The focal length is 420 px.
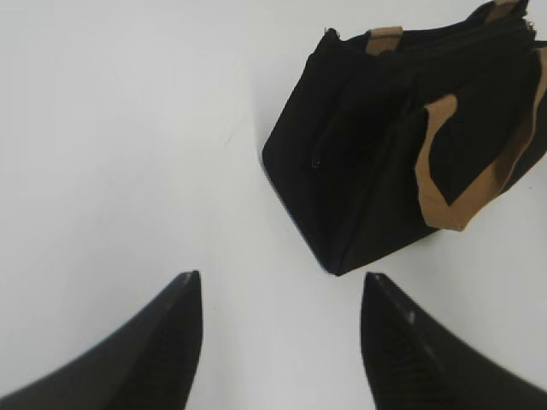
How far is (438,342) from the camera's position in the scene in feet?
0.270

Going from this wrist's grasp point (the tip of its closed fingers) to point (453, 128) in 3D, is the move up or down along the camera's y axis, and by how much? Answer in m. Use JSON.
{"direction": "up", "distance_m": 0.079}

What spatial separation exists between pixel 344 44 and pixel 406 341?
0.255m

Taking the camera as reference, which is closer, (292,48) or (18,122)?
(18,122)

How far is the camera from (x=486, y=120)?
0.337 m

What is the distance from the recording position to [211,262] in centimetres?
40.0

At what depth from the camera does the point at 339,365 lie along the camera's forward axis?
373 millimetres

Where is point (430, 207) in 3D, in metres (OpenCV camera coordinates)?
(0.135, 0.015, 0.362)

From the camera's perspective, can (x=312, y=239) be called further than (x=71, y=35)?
No

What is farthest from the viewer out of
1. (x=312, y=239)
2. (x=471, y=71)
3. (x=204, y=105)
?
(x=204, y=105)

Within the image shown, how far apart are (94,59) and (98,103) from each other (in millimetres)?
67

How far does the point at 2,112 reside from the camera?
44.5 cm

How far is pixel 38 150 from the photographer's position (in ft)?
1.411

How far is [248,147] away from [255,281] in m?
0.152

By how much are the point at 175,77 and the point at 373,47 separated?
270 mm

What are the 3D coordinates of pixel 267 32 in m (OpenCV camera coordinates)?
(-0.008, -0.209, 0.557)

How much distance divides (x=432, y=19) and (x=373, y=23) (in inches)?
3.69

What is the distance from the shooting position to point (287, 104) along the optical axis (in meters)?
0.385

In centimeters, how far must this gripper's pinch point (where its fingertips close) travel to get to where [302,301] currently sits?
28.4

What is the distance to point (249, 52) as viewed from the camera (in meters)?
0.535

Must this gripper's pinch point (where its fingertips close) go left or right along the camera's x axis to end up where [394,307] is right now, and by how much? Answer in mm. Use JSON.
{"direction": "right", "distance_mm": 25}

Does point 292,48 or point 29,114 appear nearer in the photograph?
point 29,114

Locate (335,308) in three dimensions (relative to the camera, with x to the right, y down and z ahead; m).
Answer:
(0.058, 0.111, 0.396)

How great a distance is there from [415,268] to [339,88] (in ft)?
0.704

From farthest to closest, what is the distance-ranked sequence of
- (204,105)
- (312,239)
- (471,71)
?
(204,105)
(312,239)
(471,71)

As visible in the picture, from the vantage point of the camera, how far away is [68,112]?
0.456 metres

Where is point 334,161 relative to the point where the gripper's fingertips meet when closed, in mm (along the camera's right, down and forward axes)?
(48, -56, 227)
